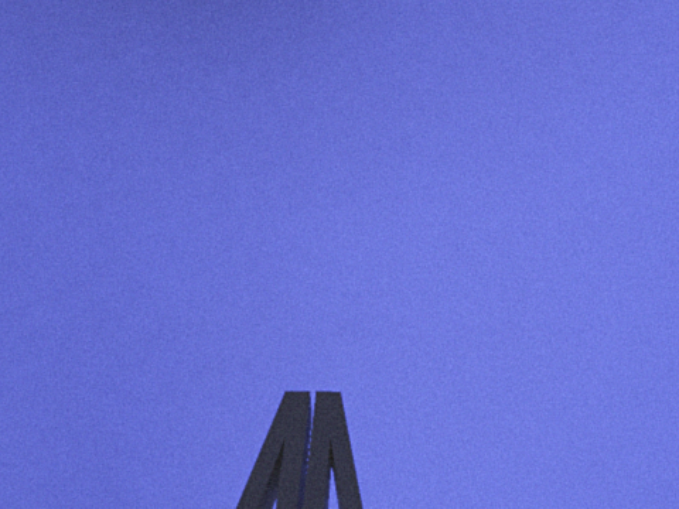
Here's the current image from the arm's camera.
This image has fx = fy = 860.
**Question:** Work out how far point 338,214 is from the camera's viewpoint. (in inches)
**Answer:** Roughly 8.8 inches.

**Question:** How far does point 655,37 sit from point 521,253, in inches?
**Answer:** Roughly 2.6 inches.

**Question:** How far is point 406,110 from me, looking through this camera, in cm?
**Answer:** Roughly 20.4 centimetres.

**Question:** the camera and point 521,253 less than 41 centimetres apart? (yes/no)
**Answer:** Yes.

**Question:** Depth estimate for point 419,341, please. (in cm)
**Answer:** Roughly 25.2 centimetres.

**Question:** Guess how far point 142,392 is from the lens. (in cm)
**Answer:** Roughly 27.2 centimetres.

